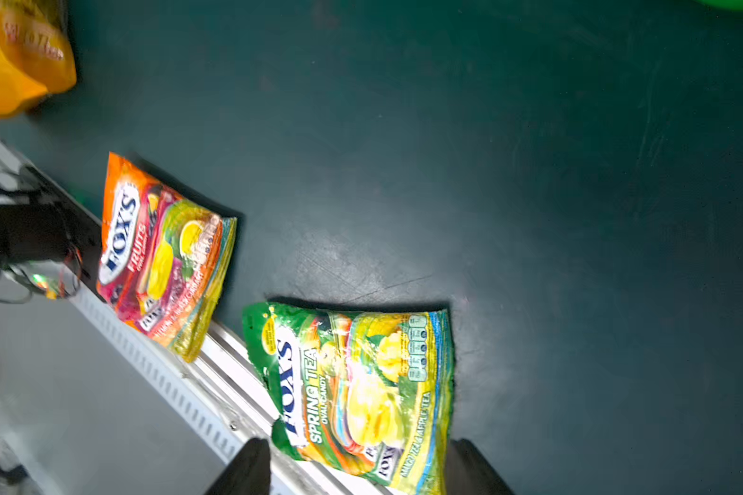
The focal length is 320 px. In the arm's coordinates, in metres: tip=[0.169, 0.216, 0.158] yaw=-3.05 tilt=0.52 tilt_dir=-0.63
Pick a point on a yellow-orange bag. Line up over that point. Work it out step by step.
Yellow-orange bag: pixel (1, 64)
Where the gripper would land: (423, 338)
Offset right in the picture ≈ -0.388 m
Offset up in the picture ≈ 0.204 m
Picture right, in the arm's axes = (cos(yaw), sin(yaw)) = (cos(-3.05), sin(-3.05)) = (-0.996, -0.091)
Picture up, in the arm's axes = (-sin(yaw), cos(yaw)) = (0.091, -0.996)
Move = offset right × picture right + offset up × picture up = -0.388 × (-0.996, -0.091) + 0.204 × (0.091, -0.996) = (0.405, -0.168) m
Goal = tip + move = (0.169, 0.216) + (0.405, -0.168) = (0.574, 0.048) m
Distance to move = √(0.405² + (-0.168)²) = 0.438 m
Lined up before moving (within 0.02 m)? 0.438 ≥ 0.02, so no
